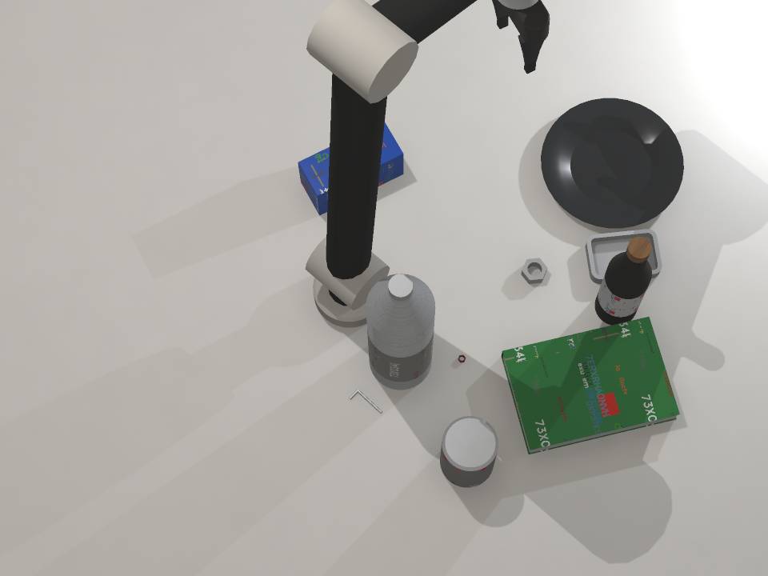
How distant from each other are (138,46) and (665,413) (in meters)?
0.958

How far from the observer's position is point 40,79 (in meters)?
2.296

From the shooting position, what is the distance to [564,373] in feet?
6.909

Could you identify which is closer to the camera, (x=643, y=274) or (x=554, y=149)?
(x=643, y=274)

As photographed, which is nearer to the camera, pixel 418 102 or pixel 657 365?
pixel 657 365

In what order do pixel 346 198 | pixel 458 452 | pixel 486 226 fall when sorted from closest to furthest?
pixel 346 198 < pixel 458 452 < pixel 486 226

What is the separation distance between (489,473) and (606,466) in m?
0.168

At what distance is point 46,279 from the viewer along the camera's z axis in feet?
7.180

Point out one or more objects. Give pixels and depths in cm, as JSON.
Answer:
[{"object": "can", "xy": [468, 451], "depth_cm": 198.6}]

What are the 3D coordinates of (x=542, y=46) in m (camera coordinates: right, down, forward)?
(0.240, -0.365, 2.307)

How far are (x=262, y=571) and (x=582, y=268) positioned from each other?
623 mm

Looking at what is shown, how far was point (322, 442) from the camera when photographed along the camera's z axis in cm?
210.5

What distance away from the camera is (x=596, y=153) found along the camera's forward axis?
2242mm

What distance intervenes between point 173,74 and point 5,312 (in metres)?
0.438

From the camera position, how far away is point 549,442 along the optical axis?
2.073 m

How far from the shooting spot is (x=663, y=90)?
7.480ft

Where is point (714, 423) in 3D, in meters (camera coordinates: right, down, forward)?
(0.458, 0.188, 2.108)

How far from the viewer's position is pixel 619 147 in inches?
88.39
